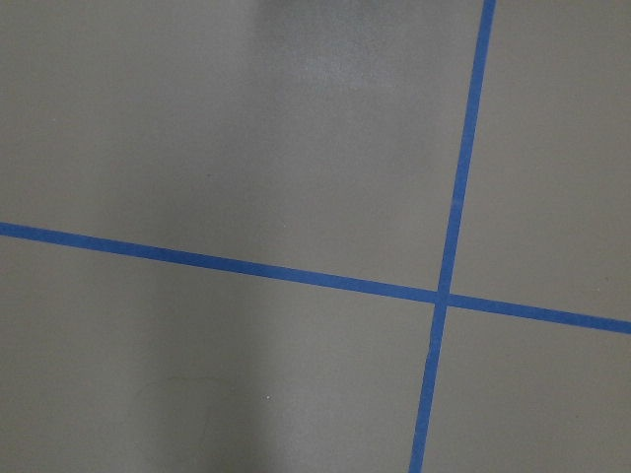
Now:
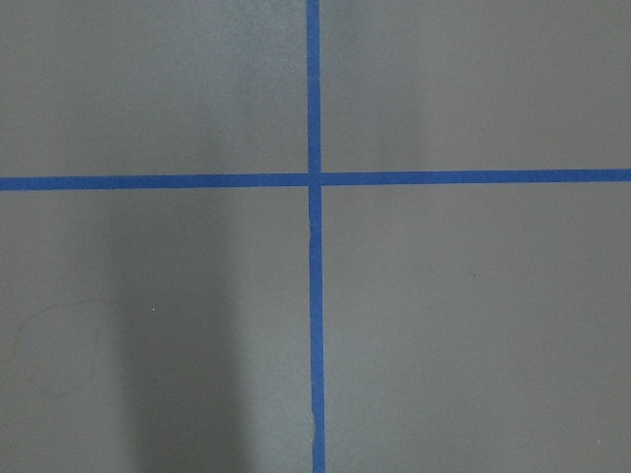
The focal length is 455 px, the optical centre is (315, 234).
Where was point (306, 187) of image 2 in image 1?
[432, 305]
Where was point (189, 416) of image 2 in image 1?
out of view
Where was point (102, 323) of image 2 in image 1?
[216, 402]
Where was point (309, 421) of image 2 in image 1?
out of view
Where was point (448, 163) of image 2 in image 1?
[569, 305]
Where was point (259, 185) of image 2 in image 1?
[389, 296]
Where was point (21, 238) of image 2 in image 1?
[155, 307]
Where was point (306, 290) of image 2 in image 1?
[415, 404]
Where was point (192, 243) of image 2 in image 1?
[316, 340]
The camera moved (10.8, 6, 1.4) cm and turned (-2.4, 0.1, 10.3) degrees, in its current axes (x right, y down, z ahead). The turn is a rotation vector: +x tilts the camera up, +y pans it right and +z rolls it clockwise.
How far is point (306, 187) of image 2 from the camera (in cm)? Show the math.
Match in image 1: (432, 305)
Lens distortion: small
Without the rotation = (432, 305) rotated by (2.4, -0.1, -10.3) degrees = (440, 264)
Disparity in x = 440 - 306 = 134 px
Pixels from centre = 440 - 315 = 125 px
Depth = (focal length × move right - pixels from centre × move ahead) / disparity = (455 × 10.8 - 125 × 1.4) / 134 = (4914 - 175) / 134 = 4739 / 134 = 35.4 cm
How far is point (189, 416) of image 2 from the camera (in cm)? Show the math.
Match in image 1: out of view, so can't triangulate
Estimated depth ≈ 35.2 cm
